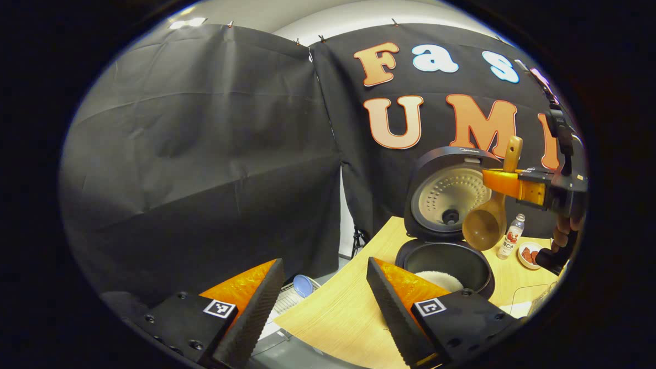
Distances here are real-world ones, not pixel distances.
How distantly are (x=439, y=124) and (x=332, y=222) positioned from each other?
1.007 meters

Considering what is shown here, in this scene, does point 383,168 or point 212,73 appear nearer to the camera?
point 212,73

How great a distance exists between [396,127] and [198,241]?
42.49 inches

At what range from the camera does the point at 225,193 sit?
0.532m

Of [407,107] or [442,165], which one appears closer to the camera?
[442,165]

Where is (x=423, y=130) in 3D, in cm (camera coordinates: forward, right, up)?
(75.7, 47.9, 31.2)

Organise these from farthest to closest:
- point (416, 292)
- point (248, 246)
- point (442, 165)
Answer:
point (248, 246), point (442, 165), point (416, 292)

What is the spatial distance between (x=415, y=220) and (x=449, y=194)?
0.363ft

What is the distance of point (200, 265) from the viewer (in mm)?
464

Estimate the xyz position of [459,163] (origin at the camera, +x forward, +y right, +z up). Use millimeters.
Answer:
(258, 243, 47)

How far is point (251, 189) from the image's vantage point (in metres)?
0.631

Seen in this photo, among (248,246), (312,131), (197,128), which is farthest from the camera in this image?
(312,131)

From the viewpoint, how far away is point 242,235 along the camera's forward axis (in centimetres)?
62.1

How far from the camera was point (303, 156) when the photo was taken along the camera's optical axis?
887mm

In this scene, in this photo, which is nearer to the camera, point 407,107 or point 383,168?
point 407,107

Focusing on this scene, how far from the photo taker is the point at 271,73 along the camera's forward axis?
0.721m

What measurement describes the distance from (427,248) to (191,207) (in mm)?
698

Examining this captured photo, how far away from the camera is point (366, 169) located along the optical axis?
3.790ft

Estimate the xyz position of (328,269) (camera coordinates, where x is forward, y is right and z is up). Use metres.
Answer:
(1.385, 0.007, -0.844)

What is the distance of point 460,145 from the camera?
0.633m

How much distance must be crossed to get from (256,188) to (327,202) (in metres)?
0.579

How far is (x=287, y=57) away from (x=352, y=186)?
1.101 meters

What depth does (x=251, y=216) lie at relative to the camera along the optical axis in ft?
2.106
